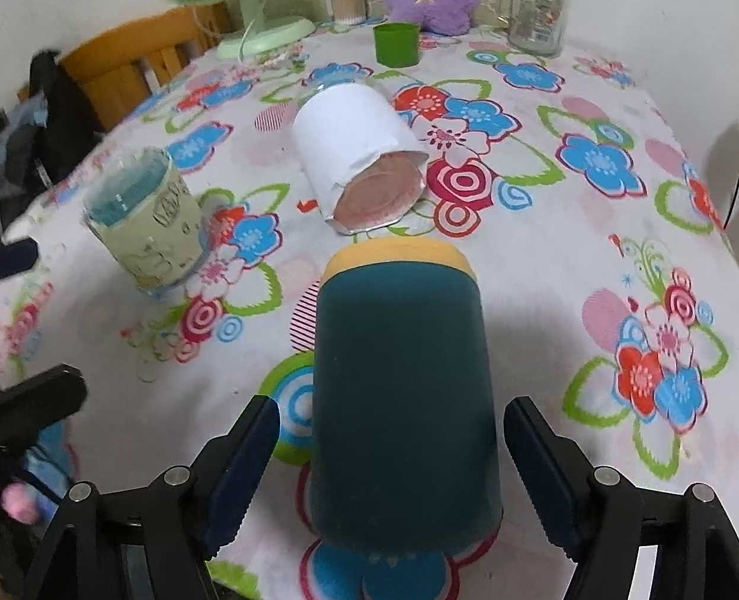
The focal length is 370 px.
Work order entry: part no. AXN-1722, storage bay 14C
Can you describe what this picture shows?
A gripper's black fingers sit on either side of a dark teal object with a yellow-orange band, on a table with a floral cloth that also holds a white cylinder, a patterned cup and other small items.
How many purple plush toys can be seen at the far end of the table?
Just one
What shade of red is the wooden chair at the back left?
The wooden chair isn't red; it's a yellowish-brown wood color.
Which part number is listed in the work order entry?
AXN-1722
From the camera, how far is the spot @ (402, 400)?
About 10 cm
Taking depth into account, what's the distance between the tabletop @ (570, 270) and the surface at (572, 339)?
About 4 cm
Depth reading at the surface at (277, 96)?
About 34 cm
